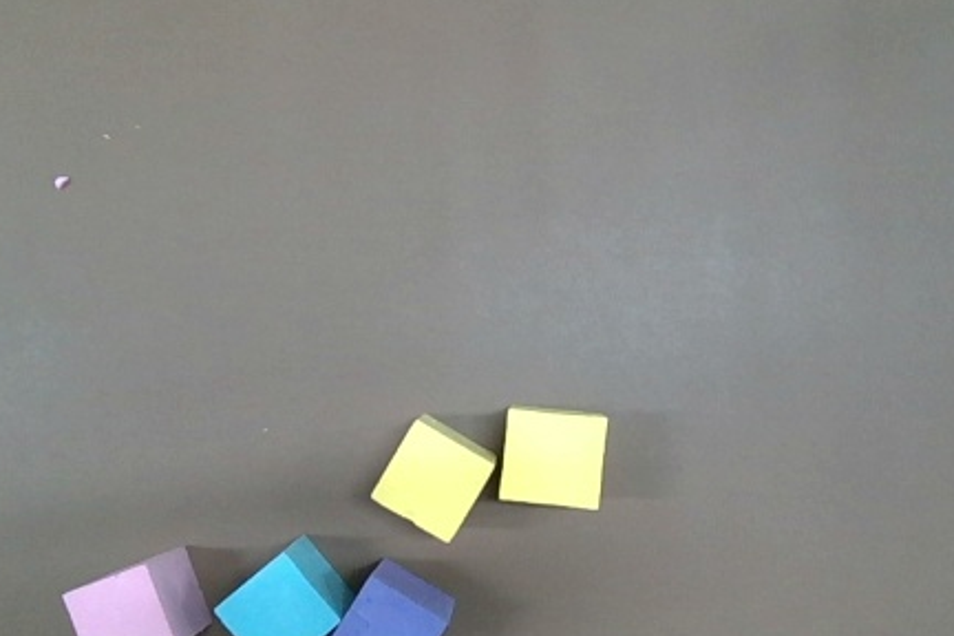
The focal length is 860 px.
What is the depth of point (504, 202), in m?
0.603
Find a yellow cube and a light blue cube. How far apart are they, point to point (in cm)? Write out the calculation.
Yellow cube: pixel (438, 473), depth ≈ 54.3 cm
Light blue cube: pixel (297, 601), depth ≈ 54.8 cm
Gap in the image plane ≈ 12.3 cm
Depth gap = 54.8 - 54.3 = 0.5 cm
Total distance = √(gap in the image plane² + depth gap²) = √(12.3² + 0.5²) = 12.3 cm
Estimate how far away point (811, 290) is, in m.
0.597
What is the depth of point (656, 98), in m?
0.599
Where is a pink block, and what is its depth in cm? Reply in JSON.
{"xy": [138, 612], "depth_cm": 54.3}
